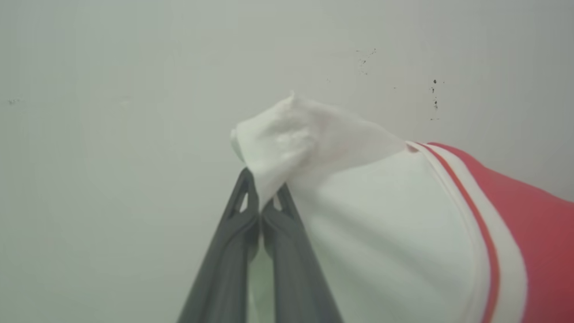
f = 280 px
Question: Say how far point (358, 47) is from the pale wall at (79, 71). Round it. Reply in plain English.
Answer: About 38 cm apart.

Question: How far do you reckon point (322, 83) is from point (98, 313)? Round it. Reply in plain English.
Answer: Close to 43 cm.

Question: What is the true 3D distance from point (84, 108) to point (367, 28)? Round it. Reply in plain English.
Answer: Straight line: 39 cm.

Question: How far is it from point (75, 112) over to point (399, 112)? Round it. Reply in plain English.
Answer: I'd say 41 cm.

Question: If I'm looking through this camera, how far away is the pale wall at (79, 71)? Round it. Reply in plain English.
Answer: Depth: 36 cm.

